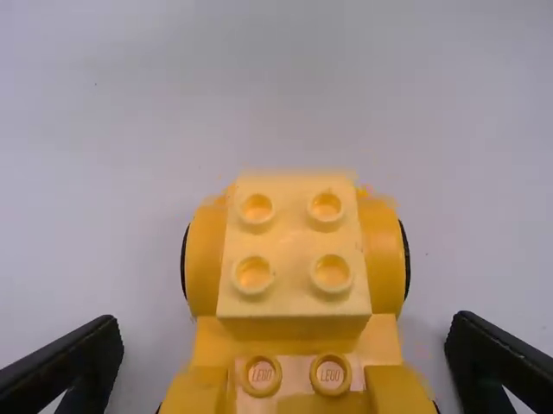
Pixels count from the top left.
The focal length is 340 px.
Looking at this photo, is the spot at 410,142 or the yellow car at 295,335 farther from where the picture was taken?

The spot at 410,142

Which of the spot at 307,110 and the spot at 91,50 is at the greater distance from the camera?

The spot at 91,50

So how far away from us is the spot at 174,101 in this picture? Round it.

17 cm

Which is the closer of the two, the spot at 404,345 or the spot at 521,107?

The spot at 404,345

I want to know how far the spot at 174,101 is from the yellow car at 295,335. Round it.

13 cm

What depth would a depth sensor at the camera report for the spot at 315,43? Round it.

19 cm

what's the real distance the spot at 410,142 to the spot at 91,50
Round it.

18 cm

